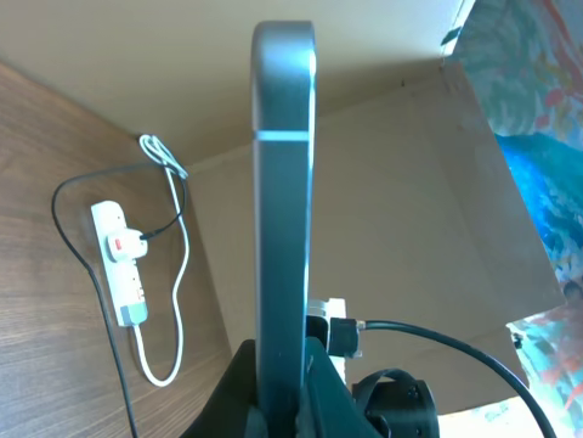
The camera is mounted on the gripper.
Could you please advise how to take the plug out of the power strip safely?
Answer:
Grip the plug body, not the cable
Out of the spot at pixel x=571, y=231 and the spot @ x=283, y=183, which one is the farther away? Reply in plain English.
Answer:
The spot at pixel x=571, y=231 is the farther one.
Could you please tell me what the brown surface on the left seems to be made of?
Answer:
It seems to be made of wood or a wood-look laminate.
the depth at the spot at pixel x=37, y=271? Reply in plain English.
Answer:
It's 0.479 m away.
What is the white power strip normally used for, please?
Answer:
Supplying power to several devices
Please tell me the depth of the spot at pixel x=12, y=228 as seen from the camera. Reply in plain English.
Answer:
Around 0.466 m.
